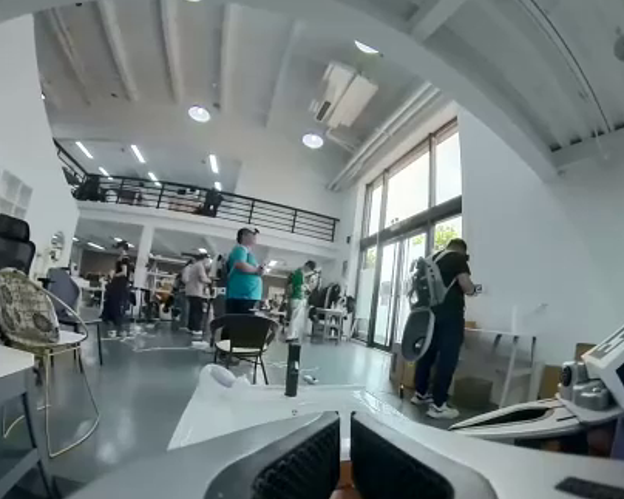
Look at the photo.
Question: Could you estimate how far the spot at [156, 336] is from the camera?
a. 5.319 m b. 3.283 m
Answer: b

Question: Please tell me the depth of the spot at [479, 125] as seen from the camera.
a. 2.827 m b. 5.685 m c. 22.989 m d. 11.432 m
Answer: a

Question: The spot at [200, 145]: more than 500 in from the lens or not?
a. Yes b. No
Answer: b

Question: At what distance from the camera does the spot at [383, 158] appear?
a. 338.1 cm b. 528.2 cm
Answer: b

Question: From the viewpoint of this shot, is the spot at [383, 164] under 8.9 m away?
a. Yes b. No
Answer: a

